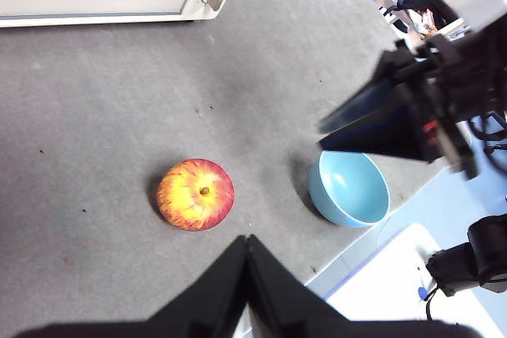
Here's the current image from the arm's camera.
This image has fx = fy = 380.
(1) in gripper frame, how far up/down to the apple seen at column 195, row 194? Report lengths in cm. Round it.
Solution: 8 cm down.
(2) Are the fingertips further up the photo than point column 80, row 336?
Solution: Yes.
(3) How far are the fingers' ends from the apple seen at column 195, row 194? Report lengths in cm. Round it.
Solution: Roughly 26 cm.
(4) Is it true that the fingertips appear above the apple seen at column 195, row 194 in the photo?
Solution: No.
